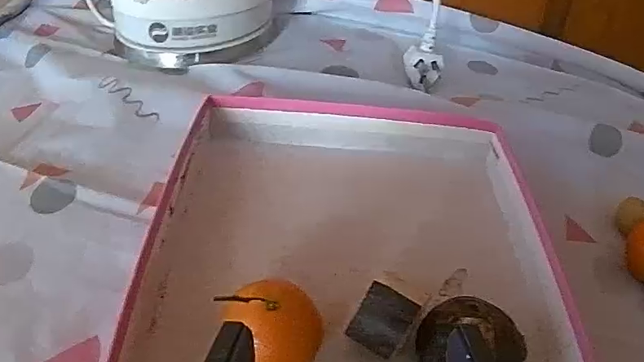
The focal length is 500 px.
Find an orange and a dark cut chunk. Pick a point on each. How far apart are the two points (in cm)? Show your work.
Orange: pixel (284, 327), depth ≈ 17.8 cm
Dark cut chunk: pixel (381, 318), depth ≈ 19.0 cm
Gap in the image plane ≈ 3.6 cm
Depth gap = 19.0 − 17.8 = 1.2 cm
Total distance = √(gap in the image plane² + depth gap²) = √(3.6² + 1.2²) = 3.8 cm
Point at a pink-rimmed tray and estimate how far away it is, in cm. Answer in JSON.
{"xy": [352, 115], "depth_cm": 30.6}
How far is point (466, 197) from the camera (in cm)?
29.3
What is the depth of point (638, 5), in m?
0.43
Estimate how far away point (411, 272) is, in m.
0.25
